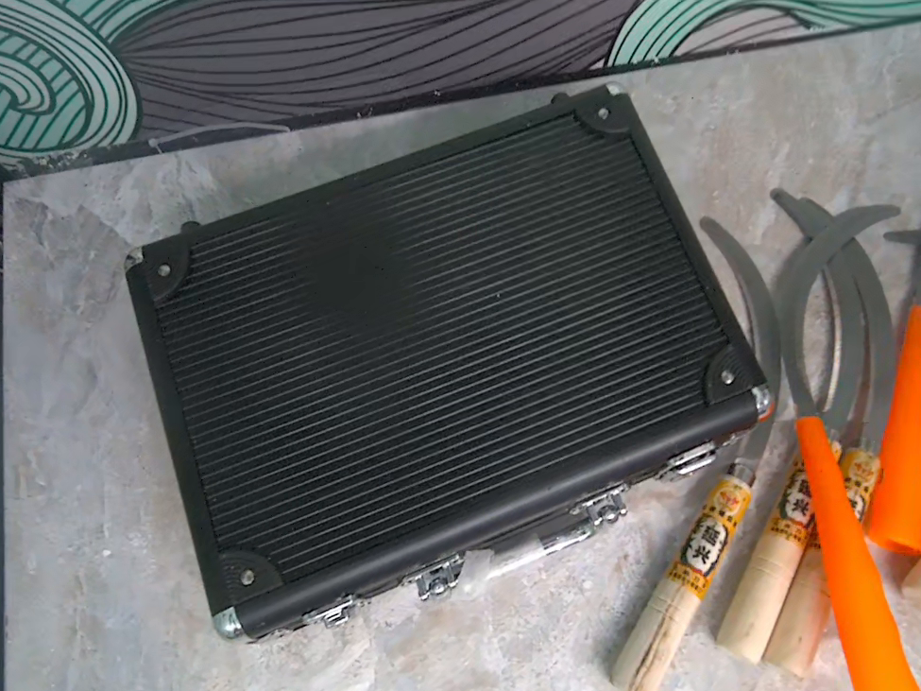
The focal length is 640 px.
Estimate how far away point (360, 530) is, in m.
0.31
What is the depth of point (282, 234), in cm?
34.5
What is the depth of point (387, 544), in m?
0.31
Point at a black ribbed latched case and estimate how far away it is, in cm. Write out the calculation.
Pixel: (445, 344)
Endpoints: (172, 454), (700, 247)
Span in the image = √((700 − 172)² + (454 − 247)²) = 567 px
Actual span ≈ 29.1 cm
Depth = focal length × actual span / span in the image = 640 × 29.1 / 567 = 32.8 cm
